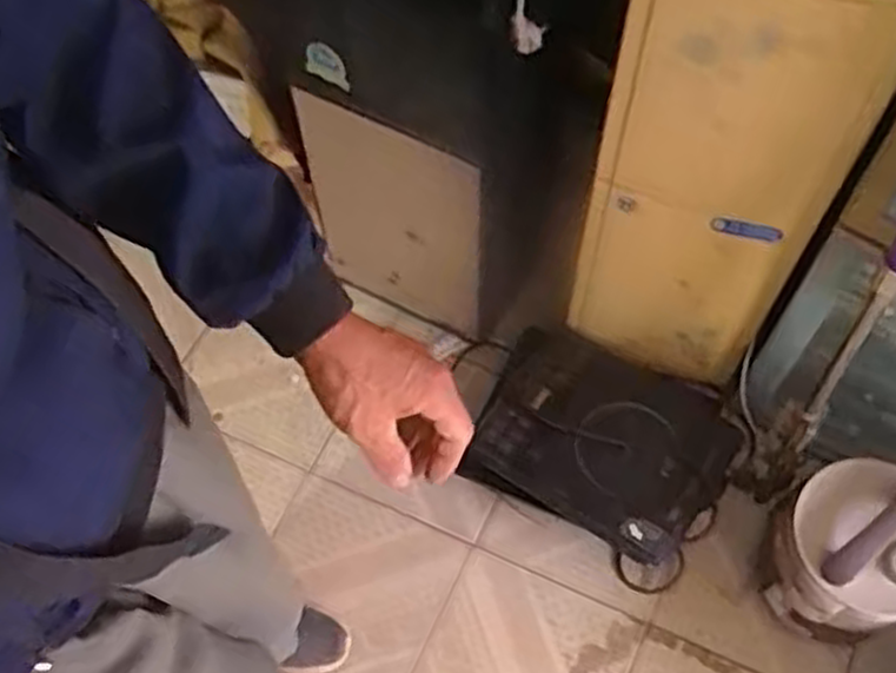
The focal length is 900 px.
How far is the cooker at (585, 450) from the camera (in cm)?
144.1
